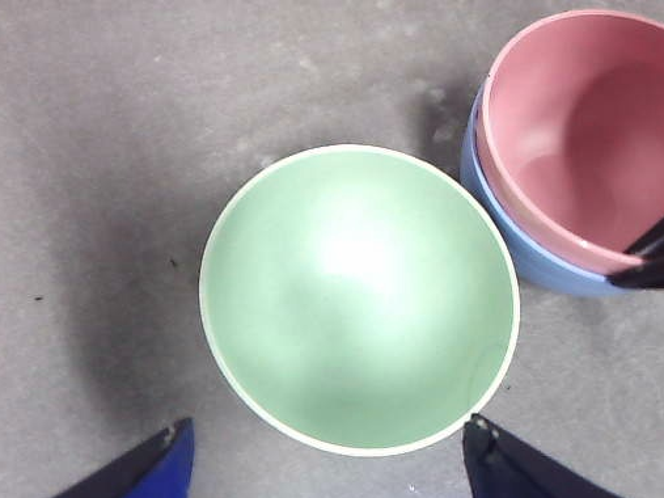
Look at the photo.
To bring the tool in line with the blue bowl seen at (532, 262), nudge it right.
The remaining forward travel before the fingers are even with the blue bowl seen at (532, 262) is 19 cm.
